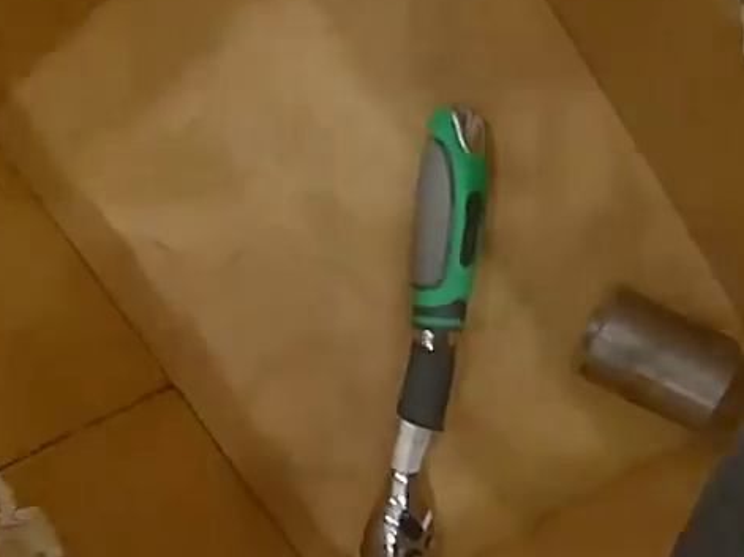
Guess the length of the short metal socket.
5.6 centimetres
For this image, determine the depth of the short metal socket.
28.1 centimetres
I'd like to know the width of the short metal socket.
3.7 centimetres
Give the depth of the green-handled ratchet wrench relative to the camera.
30.7 centimetres
